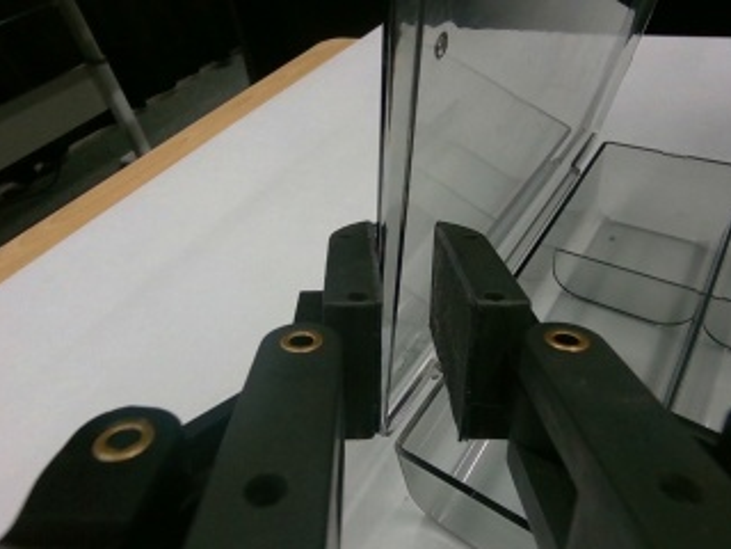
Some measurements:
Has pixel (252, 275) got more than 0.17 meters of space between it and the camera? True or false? true
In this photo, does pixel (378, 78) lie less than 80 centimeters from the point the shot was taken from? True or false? true
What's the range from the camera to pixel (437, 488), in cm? 14.0 centimeters, roughly.
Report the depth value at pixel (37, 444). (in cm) 21.6 centimeters, roughly.
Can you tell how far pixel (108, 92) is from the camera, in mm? I'd say 1715 millimeters.
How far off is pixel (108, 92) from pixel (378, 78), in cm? My estimate is 161.4 centimeters.
